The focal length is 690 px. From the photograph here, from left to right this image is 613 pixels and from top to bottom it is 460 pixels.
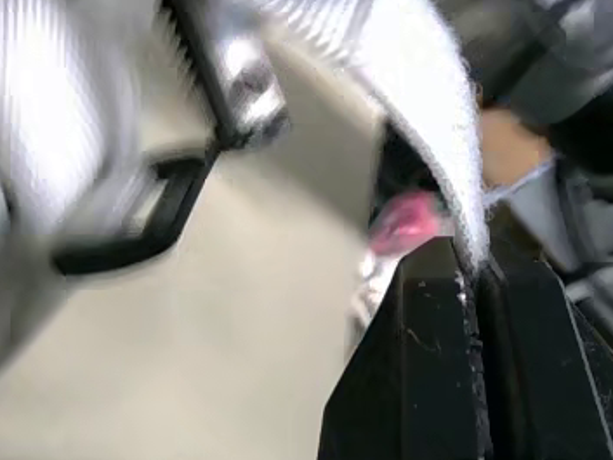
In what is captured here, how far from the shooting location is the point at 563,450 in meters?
0.056

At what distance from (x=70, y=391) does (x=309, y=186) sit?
119 millimetres

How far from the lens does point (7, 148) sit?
7.4 cm

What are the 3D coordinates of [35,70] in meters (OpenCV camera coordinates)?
(-0.027, -0.016, 0.073)

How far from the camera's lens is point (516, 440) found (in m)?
0.059

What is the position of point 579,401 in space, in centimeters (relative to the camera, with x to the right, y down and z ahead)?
(2.5, 1.6, 6.0)

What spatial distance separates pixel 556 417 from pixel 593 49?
0.186 meters

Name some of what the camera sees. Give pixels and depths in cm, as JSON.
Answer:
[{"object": "strap", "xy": [363, 16], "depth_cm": 7.2}]

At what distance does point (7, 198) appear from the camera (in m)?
0.077

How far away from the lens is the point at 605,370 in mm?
64

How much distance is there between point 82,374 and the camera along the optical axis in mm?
140

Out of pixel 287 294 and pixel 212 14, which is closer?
pixel 212 14

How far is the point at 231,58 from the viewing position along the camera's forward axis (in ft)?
0.376

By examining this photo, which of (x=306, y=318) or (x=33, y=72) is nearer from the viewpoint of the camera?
(x=33, y=72)

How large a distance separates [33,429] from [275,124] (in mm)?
69

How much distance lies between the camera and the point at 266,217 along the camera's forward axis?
0.210 m

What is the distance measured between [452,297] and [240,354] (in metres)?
0.110

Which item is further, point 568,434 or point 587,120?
point 587,120
